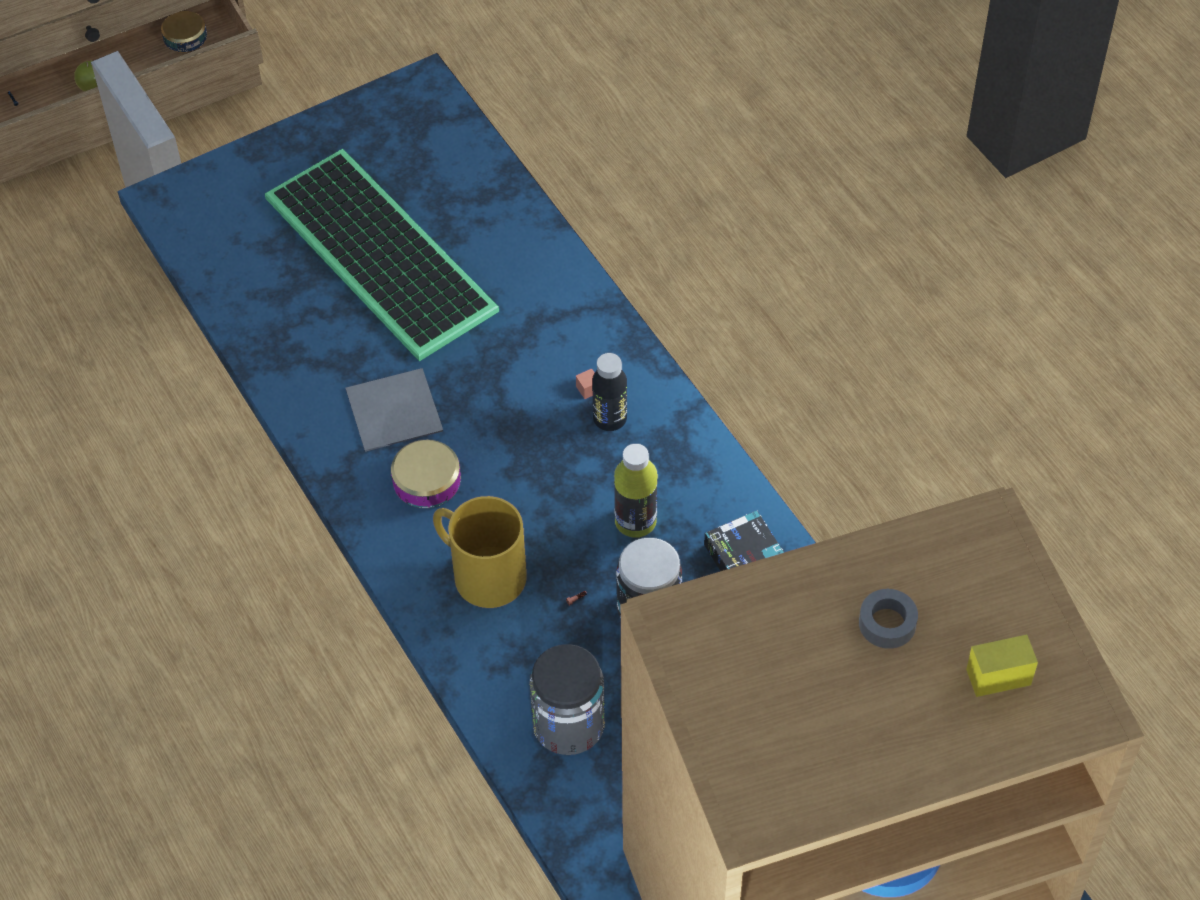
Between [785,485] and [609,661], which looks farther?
[785,485]

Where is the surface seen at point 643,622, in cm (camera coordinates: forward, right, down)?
(215.9, 4.1, 16.1)

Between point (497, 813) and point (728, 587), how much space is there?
1587 millimetres

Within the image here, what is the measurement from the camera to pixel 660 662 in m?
2.13

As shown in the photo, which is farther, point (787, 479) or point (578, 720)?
point (787, 479)

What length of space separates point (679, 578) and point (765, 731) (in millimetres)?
635

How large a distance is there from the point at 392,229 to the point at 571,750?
821 millimetres

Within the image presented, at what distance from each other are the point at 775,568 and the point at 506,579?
631mm

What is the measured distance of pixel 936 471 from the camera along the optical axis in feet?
13.24

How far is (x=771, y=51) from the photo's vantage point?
461.2cm

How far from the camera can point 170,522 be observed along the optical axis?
3996 millimetres

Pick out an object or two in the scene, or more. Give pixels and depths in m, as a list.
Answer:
- block (1001,665): 2.080 m
- keyboard (382,254): 3.091 m

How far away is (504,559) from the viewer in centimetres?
271.9

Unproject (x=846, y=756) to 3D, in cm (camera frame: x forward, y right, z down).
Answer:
(207.9, 22.2, 27.5)

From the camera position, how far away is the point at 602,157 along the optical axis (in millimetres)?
4458

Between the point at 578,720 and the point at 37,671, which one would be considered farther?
the point at 37,671

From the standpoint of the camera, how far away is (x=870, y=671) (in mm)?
2128

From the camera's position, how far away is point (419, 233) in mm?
3115
